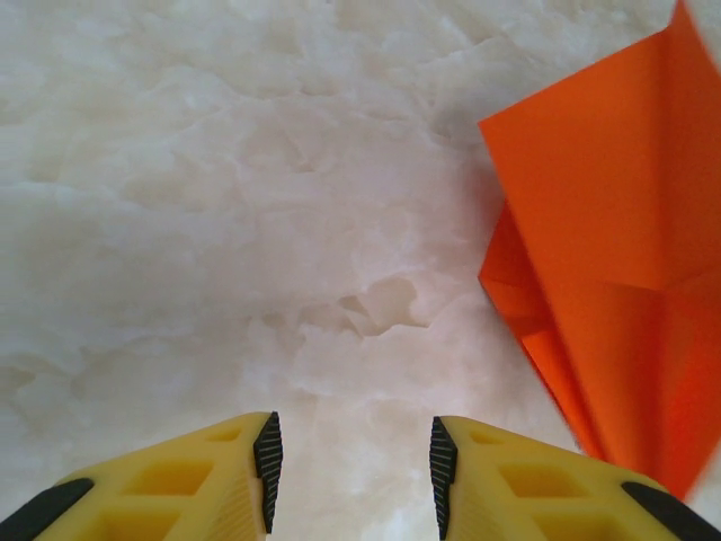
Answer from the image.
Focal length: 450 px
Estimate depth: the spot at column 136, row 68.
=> 203 millimeters
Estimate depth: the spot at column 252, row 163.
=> 210 millimeters
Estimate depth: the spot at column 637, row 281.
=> 175 millimeters
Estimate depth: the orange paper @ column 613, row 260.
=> 179 millimeters
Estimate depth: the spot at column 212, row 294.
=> 188 millimeters
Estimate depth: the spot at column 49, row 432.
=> 158 millimeters
